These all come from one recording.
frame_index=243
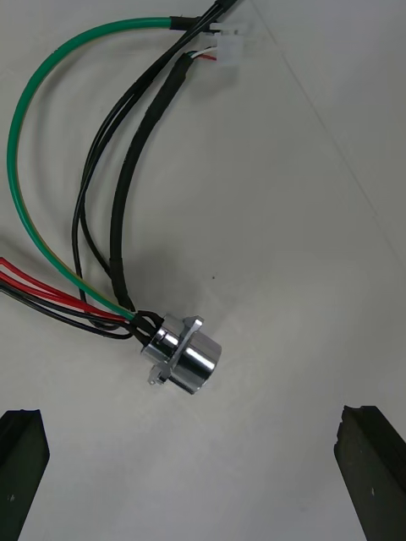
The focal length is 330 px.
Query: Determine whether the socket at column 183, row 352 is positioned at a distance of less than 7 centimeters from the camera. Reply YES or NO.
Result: NO.
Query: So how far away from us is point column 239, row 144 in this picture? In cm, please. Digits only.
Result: 14.1
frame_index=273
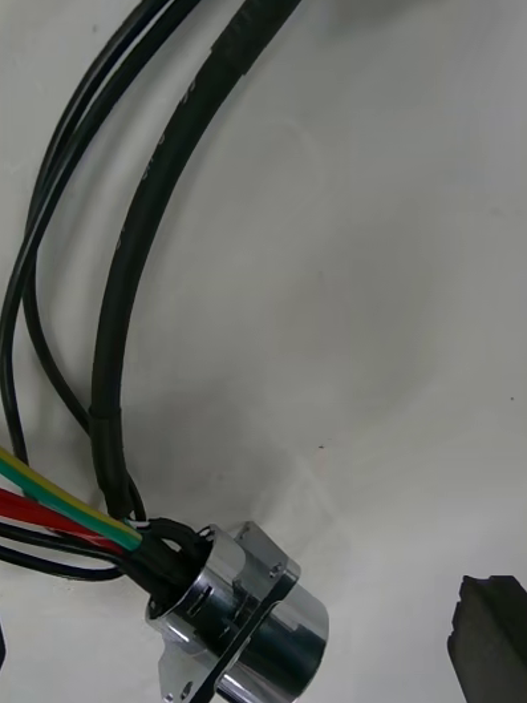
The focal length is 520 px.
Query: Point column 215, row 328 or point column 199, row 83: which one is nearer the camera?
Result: point column 199, row 83
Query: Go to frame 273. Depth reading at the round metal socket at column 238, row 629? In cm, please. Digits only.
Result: 8.7
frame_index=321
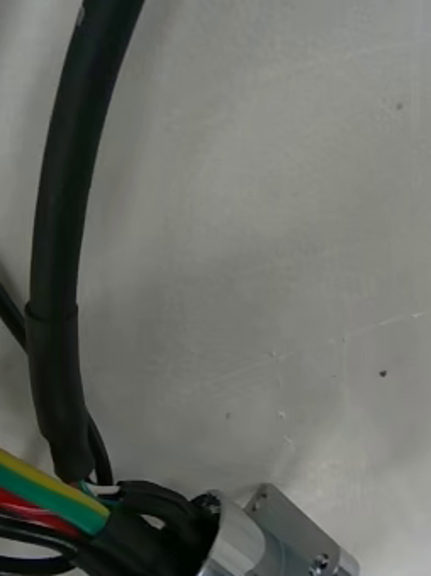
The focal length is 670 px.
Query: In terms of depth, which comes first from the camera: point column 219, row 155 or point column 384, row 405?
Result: point column 219, row 155
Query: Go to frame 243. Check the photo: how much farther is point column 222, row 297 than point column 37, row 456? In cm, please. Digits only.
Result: 7.0
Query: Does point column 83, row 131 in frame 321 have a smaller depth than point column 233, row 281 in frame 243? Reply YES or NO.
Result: YES.
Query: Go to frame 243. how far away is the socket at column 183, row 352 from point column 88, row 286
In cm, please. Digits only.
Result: 4.6
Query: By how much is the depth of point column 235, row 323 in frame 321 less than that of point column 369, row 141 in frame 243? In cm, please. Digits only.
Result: 7.1
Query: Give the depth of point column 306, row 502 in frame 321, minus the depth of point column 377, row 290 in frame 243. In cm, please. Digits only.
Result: -8.8
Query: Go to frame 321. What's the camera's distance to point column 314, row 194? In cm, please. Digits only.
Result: 7.9
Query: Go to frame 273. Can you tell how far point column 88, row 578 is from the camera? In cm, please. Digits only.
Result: 10.8
